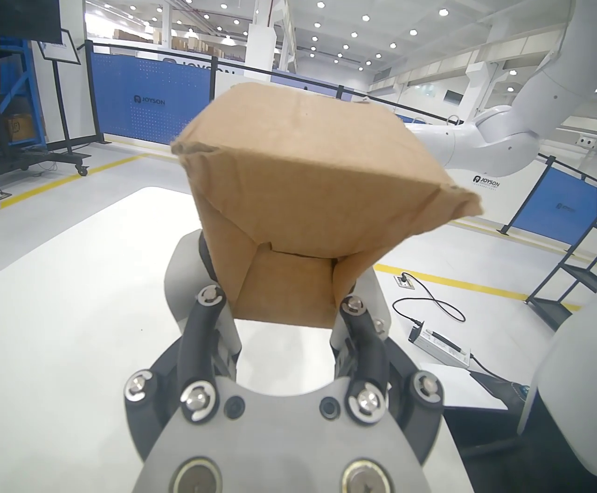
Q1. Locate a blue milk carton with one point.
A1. Blue milk carton not visible

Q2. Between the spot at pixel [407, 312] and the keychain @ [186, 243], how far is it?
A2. Not in this picture

